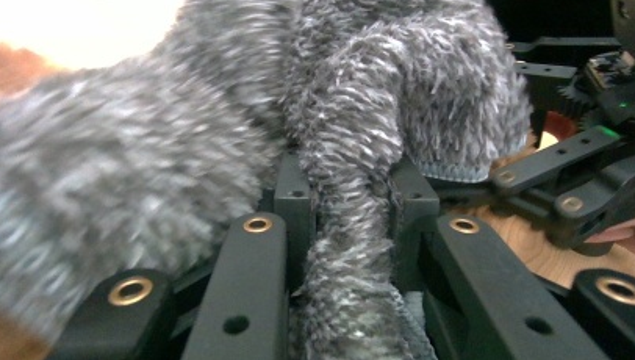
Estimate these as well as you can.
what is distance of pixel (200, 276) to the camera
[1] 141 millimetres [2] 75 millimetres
2
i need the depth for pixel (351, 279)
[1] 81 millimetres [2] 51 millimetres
1
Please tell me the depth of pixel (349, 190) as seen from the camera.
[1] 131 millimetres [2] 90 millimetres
2
